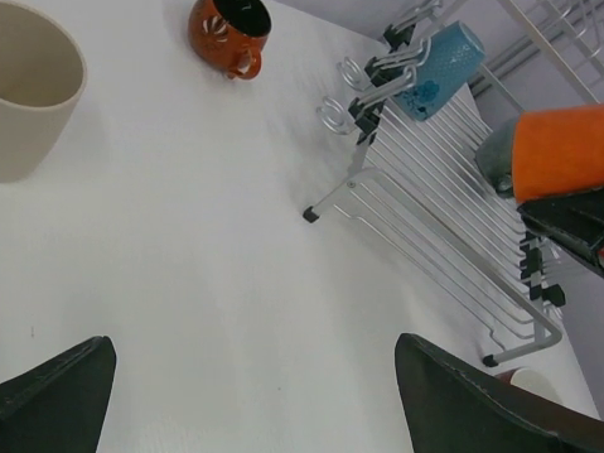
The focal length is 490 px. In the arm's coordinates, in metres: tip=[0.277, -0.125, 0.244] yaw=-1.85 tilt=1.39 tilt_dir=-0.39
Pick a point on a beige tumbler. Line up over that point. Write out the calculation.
Beige tumbler: pixel (14, 70)
Spot straight below the gripper: (74, 451)
Gap right in the image ≈ -0.097 m
Gap up in the image ≈ 0.233 m
Image right, in the arm's axes = (cos(yaw), sin(yaw)) = (cos(-1.85), sin(-1.85)) = (-0.276, -0.961)
Image up, in the arm's axes = (-sin(yaw), cos(yaw)) = (0.961, -0.276)
Move = gap right × image right + gap up × image up = -0.097 × (-0.276, -0.961) + 0.233 × (0.961, -0.276) = (0.251, 0.029) m
Goal = tip + move = (0.277, -0.125) + (0.251, 0.029) = (0.528, -0.096) m
Distance to move = √(0.251² + 0.029²) = 0.253 m
Lined up to begin with (within 0.02 m)? 0.253 ≥ 0.02, so no
